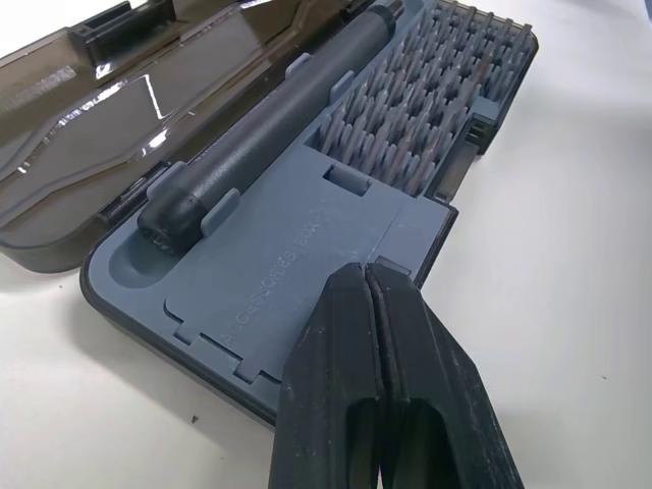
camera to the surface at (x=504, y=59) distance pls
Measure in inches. 6.6 inches
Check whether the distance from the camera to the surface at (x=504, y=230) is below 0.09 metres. no
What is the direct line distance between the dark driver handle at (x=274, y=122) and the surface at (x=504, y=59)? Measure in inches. 4.2 inches
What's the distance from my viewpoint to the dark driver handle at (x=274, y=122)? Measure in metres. 0.128 metres
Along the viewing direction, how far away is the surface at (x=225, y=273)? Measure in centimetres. 10.2 centimetres
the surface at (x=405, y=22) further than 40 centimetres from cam no
